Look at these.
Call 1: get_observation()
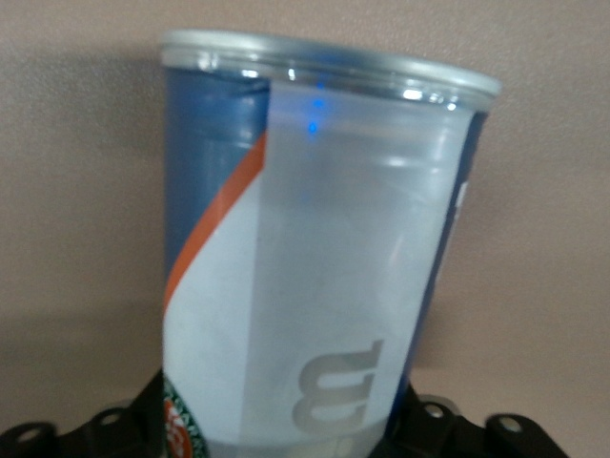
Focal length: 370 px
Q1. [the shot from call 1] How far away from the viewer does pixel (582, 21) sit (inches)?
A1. approx. 4.5 in

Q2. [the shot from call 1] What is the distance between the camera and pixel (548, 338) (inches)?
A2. approx. 6.1 in

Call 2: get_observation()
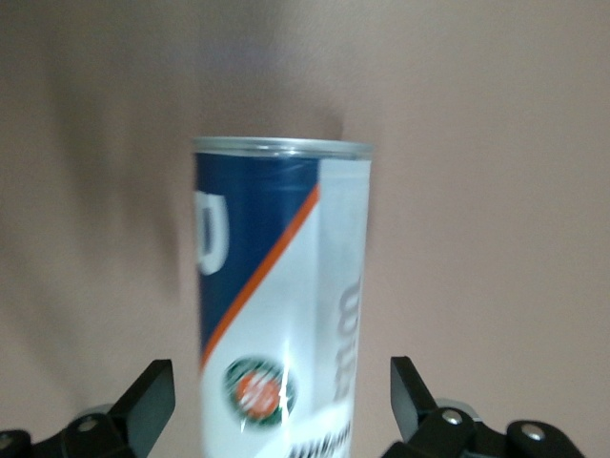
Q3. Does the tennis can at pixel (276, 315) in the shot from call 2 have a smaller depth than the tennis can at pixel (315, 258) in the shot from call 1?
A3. no

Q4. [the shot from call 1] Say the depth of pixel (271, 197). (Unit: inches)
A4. approx. 3.5 in

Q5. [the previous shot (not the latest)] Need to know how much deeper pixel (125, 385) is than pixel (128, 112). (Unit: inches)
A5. approx. 1.6 in

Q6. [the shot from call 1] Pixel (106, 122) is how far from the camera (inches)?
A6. approx. 5.0 in

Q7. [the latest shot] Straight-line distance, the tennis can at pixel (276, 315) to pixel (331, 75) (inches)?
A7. approx. 5.2 in

